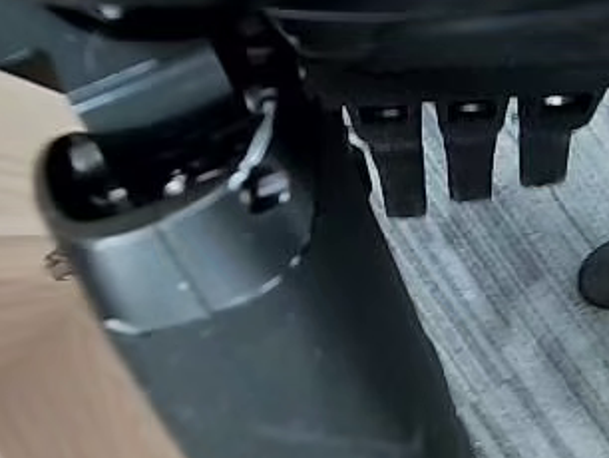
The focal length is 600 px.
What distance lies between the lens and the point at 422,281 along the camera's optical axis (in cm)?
60.2

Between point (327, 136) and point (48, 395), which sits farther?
point (48, 395)

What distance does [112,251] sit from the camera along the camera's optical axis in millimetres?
68

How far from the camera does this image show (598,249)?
0.538 metres

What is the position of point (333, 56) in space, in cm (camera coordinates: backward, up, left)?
(-6.6, 1.9, -0.3)

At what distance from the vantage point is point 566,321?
553 millimetres

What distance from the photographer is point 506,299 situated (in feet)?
1.879

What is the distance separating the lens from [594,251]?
54.1 centimetres

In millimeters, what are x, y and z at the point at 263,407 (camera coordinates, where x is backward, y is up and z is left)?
(-77, -23, 5)

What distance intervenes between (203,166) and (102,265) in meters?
0.015

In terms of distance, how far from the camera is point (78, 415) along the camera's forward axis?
0.571 metres

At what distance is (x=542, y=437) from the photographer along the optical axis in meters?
0.564

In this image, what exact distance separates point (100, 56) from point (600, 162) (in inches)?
22.06

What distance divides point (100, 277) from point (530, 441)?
594mm

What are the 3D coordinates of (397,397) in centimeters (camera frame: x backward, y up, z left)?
(-8.5, -2.4, -1.3)

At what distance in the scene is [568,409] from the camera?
555 millimetres

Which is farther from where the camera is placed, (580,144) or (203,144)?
(580,144)

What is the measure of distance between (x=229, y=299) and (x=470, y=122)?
2.09 inches

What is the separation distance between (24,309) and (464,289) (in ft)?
1.250

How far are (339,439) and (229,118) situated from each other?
0.045 meters

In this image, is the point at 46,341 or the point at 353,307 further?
the point at 46,341
